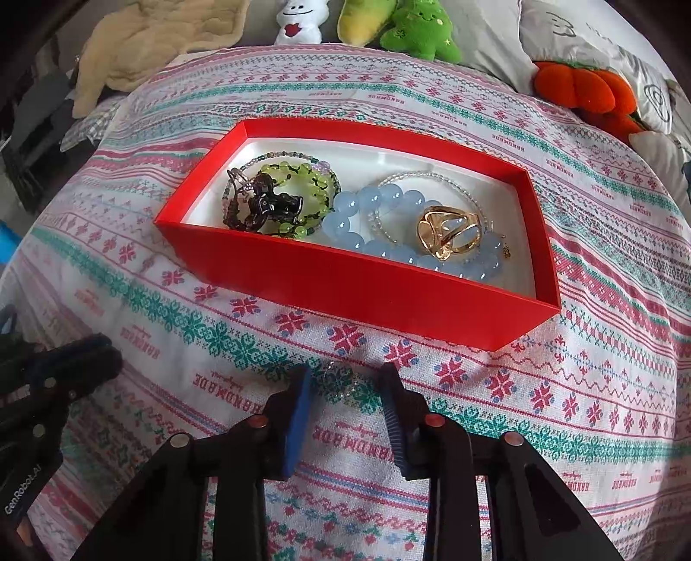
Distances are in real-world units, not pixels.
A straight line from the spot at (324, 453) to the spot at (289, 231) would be 3.9 inches long.
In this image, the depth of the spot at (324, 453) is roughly 4.1 inches.
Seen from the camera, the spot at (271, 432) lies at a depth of 2.9 inches.
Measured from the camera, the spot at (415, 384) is 4.7 inches away.
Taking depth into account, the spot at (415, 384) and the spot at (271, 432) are 2.8 inches apart.
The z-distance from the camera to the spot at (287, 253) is 3.7 inches.
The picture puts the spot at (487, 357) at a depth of 4.9 inches.
